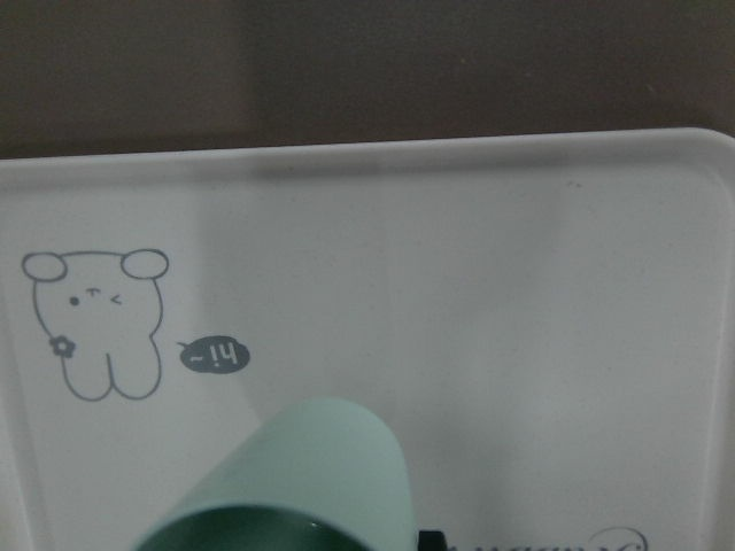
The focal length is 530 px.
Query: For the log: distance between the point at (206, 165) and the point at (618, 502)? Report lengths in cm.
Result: About 21.1 centimeters, straight-line.
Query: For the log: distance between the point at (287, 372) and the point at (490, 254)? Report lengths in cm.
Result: About 9.3 centimeters, straight-line.
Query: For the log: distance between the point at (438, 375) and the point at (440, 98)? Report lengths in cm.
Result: About 10.6 centimeters, straight-line.
